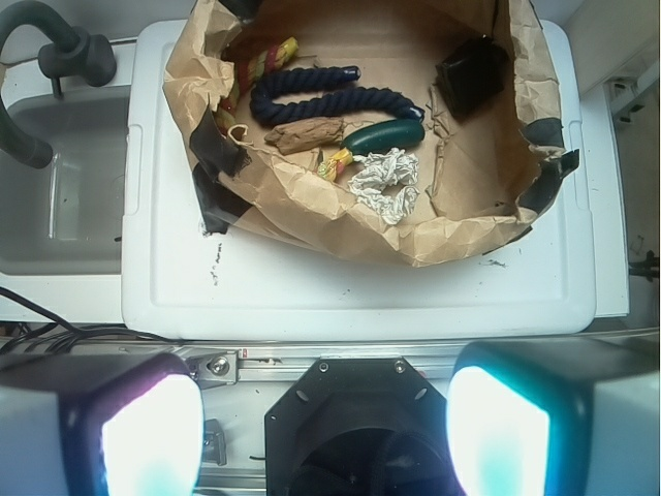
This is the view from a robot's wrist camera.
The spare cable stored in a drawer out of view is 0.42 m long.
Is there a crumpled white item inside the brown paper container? Yes, there is a crumpled white item inside it.
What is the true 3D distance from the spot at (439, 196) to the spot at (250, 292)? Looks like 17.9 centimetres.
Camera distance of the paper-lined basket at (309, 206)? About 19.0 centimetres from the camera.
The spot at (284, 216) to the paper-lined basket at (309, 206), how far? Around 2.0 centimetres, point to point.
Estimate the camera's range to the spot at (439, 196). Somewhere near 28.7 centimetres.
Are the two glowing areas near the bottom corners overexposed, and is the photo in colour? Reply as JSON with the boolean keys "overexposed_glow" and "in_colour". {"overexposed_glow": true, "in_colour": true}
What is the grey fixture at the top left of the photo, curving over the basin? A grey faucet
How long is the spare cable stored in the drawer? 0.42 m
